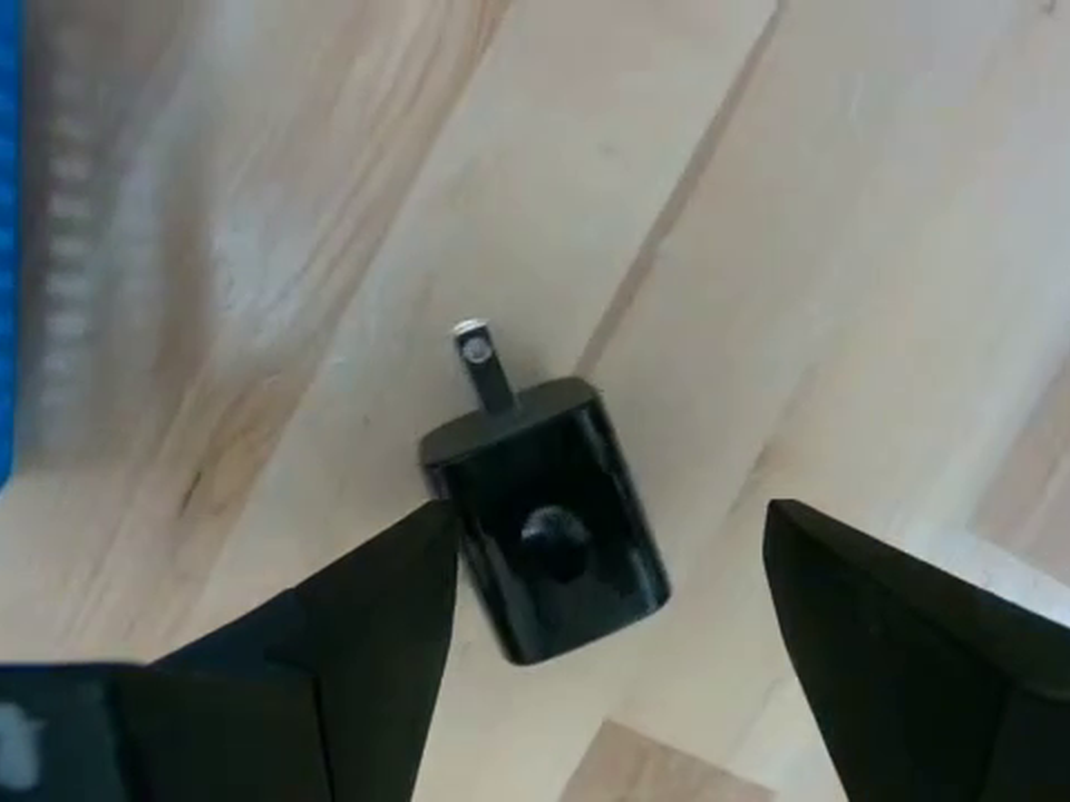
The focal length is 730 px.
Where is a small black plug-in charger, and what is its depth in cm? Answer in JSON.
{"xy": [542, 524], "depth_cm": 12.2}
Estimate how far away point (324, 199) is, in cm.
13.2
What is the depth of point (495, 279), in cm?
13.8
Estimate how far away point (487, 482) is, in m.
0.119
